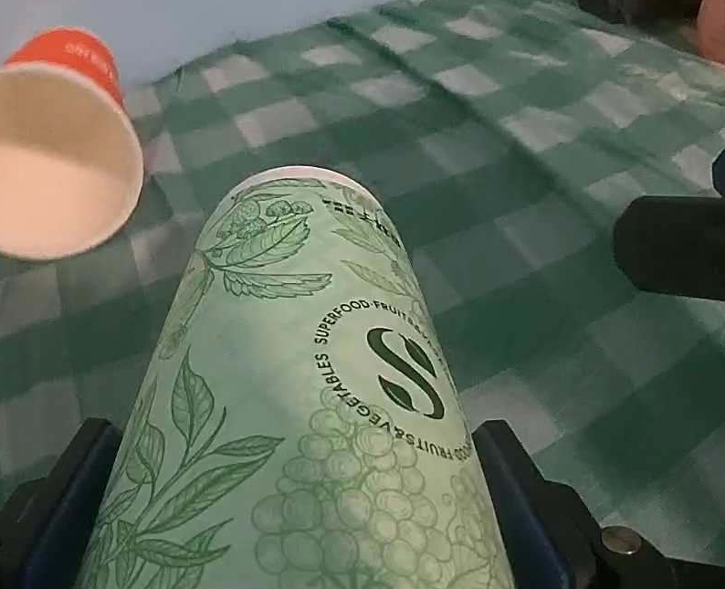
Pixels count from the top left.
Between pixel (534, 571) and pixel (620, 300), the one closer to the camera is pixel (534, 571).
The camera sees pixel (175, 220) at a depth of 22.7 cm.
The depth of pixel (56, 254) is 21.1 cm.
